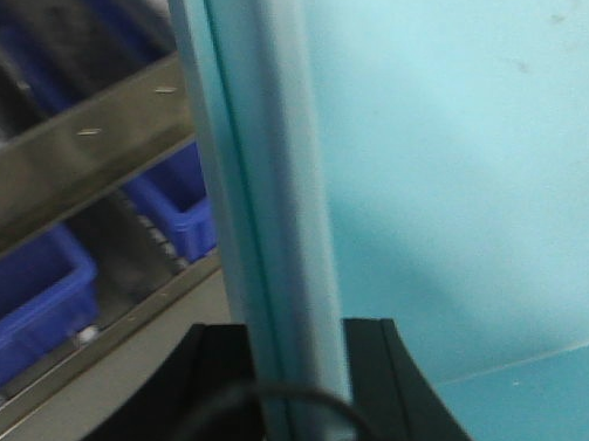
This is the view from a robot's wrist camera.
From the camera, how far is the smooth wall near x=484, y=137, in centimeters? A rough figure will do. About 17 centimeters
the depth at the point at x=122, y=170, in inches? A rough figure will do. About 15 inches
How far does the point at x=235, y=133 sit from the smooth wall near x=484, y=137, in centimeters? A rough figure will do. About 12 centimeters
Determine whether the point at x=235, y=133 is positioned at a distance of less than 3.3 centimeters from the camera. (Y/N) N
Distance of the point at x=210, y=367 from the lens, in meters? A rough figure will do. About 0.09 meters
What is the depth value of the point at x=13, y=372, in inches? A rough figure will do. About 31 inches
